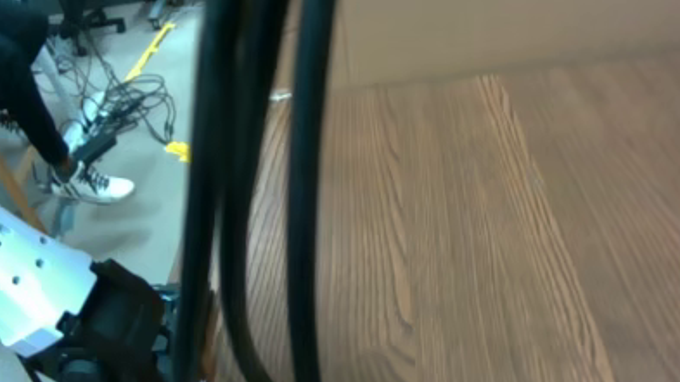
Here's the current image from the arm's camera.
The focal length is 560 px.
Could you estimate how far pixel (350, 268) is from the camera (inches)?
23.4
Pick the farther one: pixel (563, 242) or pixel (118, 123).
pixel (118, 123)
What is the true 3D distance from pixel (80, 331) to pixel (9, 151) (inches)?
78.6
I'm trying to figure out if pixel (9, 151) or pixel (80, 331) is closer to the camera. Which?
pixel (80, 331)
